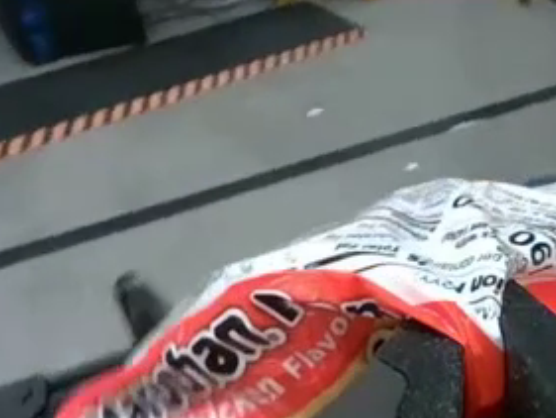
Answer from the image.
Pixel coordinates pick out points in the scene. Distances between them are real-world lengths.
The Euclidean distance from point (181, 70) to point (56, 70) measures 20in.
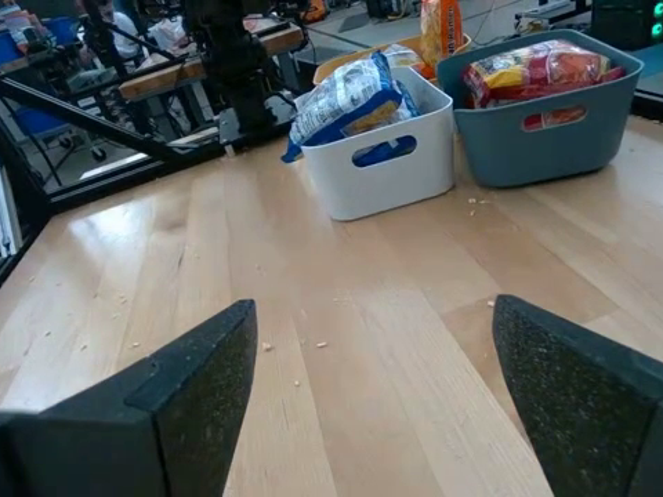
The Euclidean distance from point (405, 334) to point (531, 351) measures 8in.
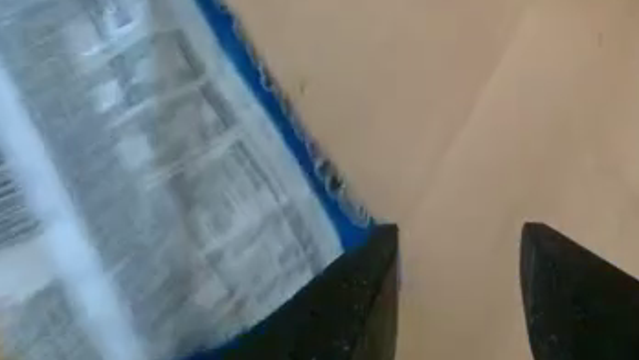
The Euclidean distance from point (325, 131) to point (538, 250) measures 7in.
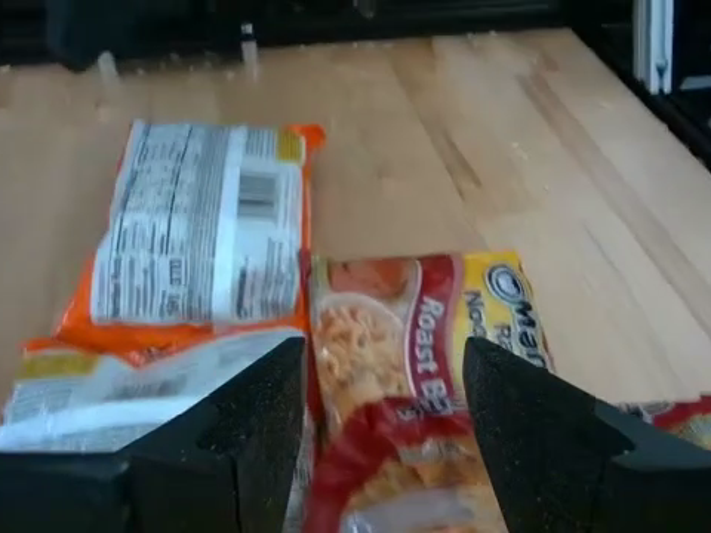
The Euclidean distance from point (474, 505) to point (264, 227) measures 6in.
